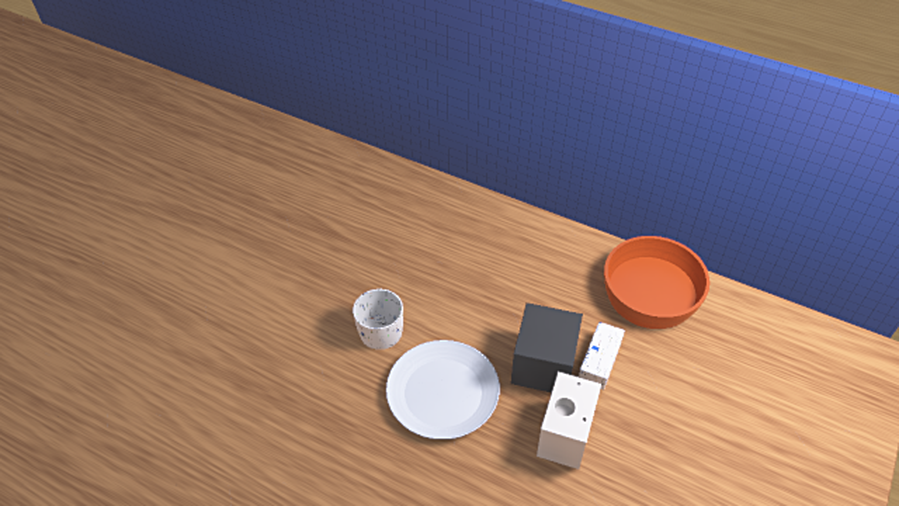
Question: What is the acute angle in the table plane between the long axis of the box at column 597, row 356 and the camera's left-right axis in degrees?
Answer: 66

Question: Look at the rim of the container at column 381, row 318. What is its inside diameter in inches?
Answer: 2.5

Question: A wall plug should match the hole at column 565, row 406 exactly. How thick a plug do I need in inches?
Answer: 1.0

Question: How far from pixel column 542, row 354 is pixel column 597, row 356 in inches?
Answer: 3.6

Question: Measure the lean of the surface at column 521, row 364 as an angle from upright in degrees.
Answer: 0

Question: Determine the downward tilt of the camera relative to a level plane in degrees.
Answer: 50

